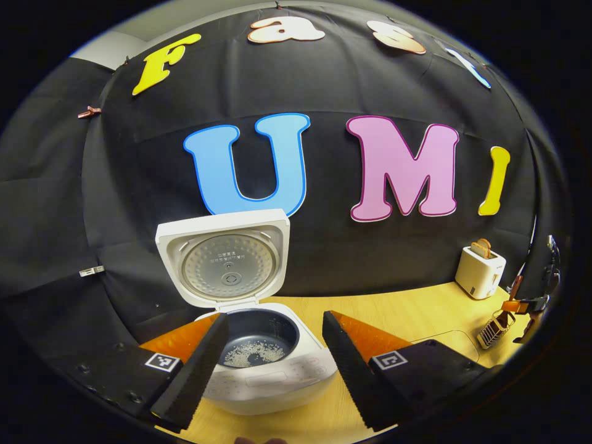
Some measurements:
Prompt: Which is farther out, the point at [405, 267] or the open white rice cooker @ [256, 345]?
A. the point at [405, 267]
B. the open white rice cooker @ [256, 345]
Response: A.

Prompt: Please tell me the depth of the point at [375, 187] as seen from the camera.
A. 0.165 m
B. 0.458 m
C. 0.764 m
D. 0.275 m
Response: B.

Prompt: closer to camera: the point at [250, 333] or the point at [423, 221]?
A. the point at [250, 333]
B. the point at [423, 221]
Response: A.

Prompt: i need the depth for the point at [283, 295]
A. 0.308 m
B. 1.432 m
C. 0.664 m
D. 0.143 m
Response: C.

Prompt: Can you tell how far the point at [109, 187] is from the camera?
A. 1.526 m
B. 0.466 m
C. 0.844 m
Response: B.

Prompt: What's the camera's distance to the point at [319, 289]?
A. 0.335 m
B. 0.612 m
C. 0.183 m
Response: B.

